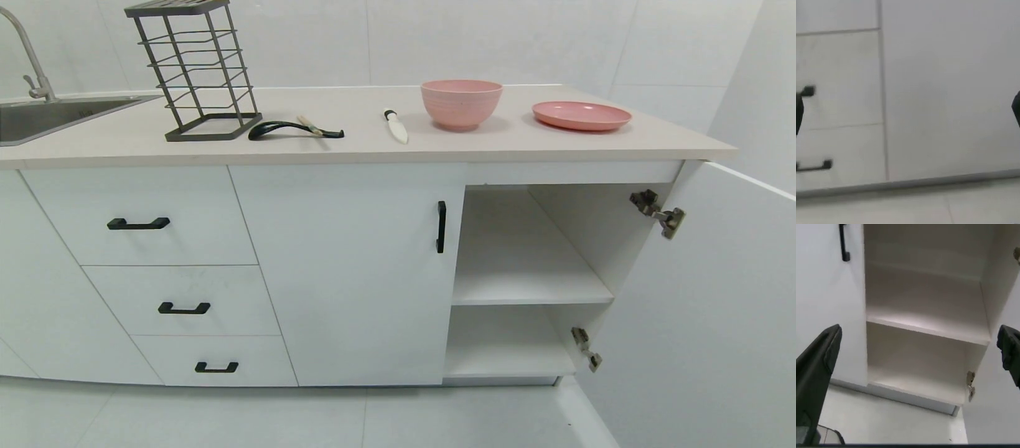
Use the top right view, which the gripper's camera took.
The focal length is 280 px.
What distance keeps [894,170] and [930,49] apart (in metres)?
0.339

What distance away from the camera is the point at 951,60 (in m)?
0.546

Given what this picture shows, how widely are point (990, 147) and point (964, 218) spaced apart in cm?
22.2

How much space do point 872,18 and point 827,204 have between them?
55.7cm

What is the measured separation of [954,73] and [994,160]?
0.314 metres

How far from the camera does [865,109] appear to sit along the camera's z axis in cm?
58.3

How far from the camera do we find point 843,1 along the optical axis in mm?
446

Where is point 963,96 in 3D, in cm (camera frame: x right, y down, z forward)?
(11.6, -3.3, 60.5)

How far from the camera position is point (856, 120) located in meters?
0.597

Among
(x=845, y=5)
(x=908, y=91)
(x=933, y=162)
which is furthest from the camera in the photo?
(x=933, y=162)

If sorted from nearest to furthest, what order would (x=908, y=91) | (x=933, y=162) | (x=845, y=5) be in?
(x=845, y=5) → (x=908, y=91) → (x=933, y=162)

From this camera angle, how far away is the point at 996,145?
0.719 m

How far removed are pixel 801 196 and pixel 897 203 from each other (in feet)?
0.918

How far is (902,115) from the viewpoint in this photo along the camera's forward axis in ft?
1.998

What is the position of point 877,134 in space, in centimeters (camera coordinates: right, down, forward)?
(-7.2, 5.2, 63.2)

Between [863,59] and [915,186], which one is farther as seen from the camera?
[915,186]

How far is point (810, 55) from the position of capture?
493mm

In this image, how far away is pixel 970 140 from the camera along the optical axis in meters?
0.694

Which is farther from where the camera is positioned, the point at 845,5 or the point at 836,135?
the point at 836,135

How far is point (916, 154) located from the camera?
69.1 centimetres

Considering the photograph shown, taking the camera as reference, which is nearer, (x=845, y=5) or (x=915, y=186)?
(x=845, y=5)

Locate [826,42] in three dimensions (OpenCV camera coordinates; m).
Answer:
(-0.144, -0.122, 0.482)

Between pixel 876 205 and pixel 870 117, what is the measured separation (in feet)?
1.063
